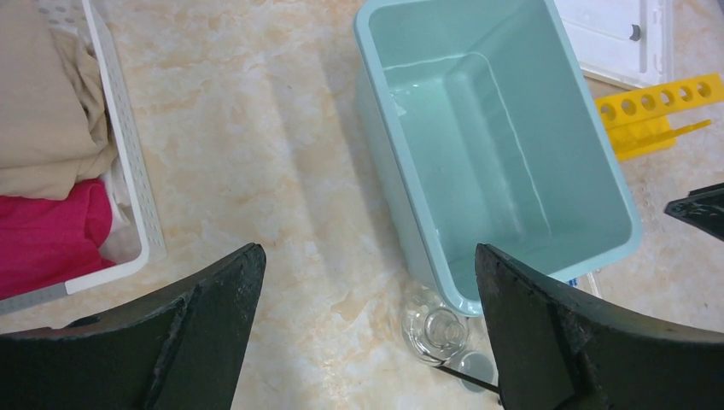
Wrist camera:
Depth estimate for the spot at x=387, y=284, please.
16.9 in
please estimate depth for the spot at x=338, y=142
17.6 in
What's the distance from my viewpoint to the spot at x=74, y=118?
11.4 in
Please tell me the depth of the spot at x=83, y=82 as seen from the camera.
12.7 in
